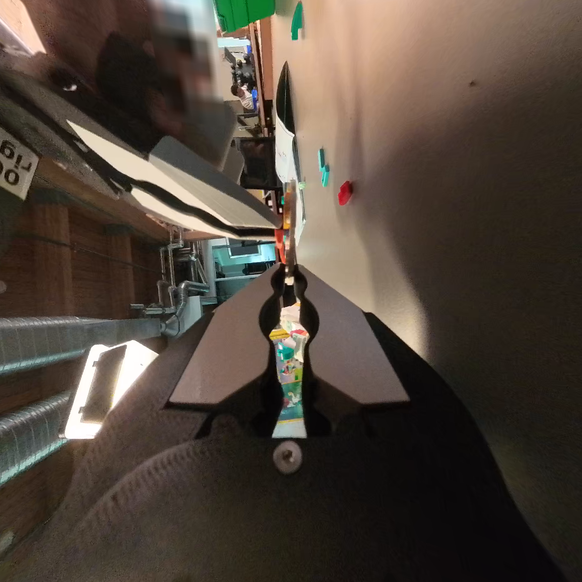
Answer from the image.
range to the spot at pixel column 30, row 87:
0.10 meters
extra camera distance the spot at pixel column 64, row 44 compared to the spot at pixel column 273, row 382:
0.03 meters
the spot at pixel column 155, row 219 distance from lens:
4.68 meters
